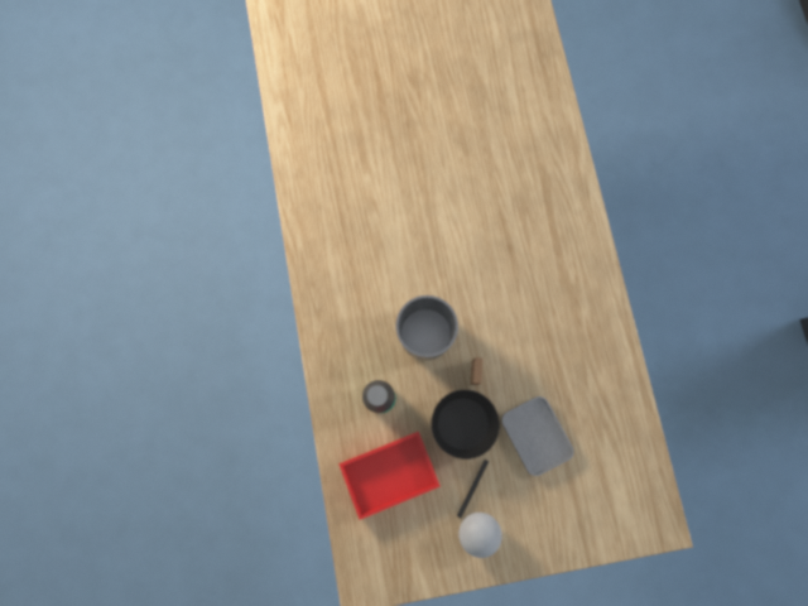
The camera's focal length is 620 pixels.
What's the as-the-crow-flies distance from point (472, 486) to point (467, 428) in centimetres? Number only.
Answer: 9.3
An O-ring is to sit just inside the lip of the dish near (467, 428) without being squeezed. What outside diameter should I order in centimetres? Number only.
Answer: 10.7
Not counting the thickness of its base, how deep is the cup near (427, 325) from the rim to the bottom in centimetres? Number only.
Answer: 8.9
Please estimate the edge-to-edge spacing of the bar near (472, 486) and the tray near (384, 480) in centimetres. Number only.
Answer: 4.6
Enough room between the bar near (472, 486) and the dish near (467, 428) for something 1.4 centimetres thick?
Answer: yep
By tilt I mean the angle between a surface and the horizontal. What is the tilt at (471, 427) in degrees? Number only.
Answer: 0
